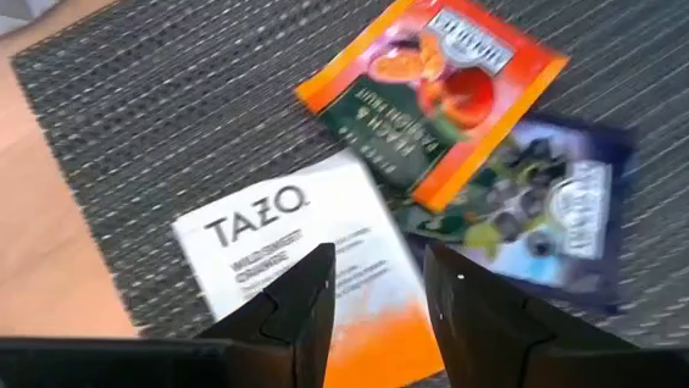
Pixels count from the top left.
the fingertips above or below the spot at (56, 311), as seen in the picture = above
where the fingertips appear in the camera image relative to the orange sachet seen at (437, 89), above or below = below
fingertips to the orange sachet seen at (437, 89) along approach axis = 4.9 centimeters
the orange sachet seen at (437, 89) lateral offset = 2.8 centimeters to the right
